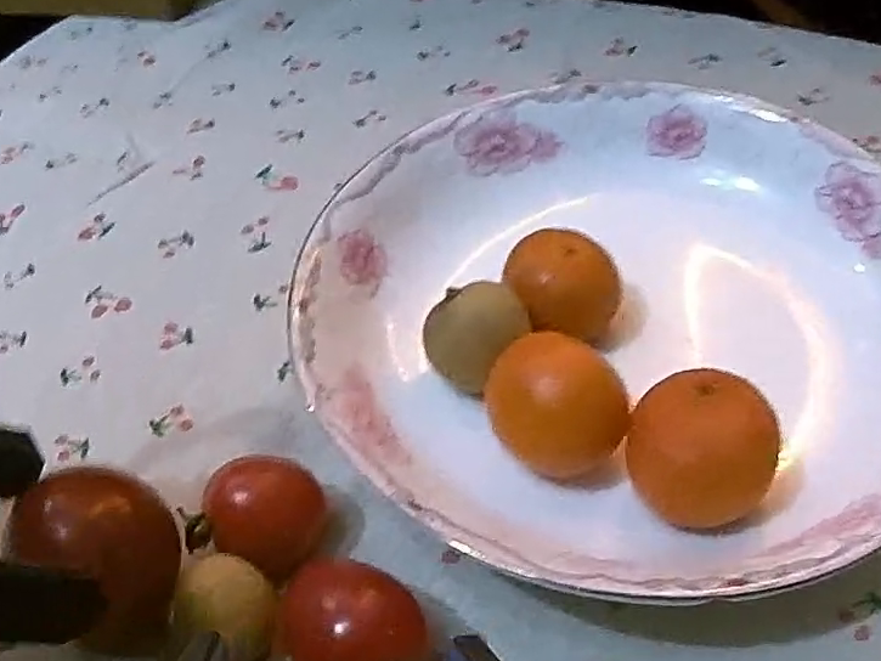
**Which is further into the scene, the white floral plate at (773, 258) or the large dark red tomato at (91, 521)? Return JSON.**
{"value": "white floral plate"}

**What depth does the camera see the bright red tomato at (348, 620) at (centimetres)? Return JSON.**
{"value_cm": 18.0}

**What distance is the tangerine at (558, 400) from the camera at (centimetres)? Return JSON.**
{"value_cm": 19.5}

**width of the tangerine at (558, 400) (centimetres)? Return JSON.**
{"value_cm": 3.4}

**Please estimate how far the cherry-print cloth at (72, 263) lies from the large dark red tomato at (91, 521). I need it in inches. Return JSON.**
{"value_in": 5.7}

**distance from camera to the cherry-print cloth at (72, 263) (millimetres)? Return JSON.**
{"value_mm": 303}

